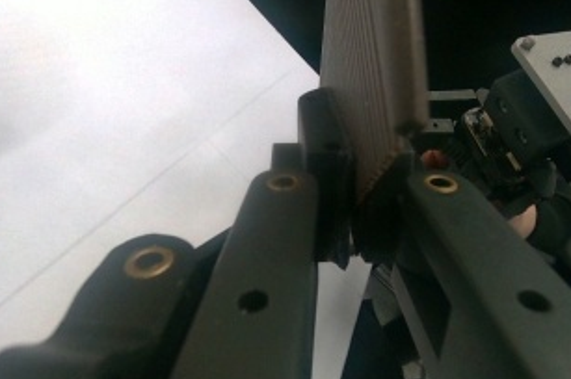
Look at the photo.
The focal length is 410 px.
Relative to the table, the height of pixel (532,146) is two hundred two millimetres.
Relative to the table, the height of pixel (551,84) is two hundred twenty-five millimetres.
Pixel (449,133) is one hundred sixty-eight millimetres above the table.
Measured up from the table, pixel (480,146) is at one hundred seventy-eight millimetres.
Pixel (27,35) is zero millimetres above the table.
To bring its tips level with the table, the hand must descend one hundred eighty-three millimetres.
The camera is two hundred thirty-seven millimetres above the table.
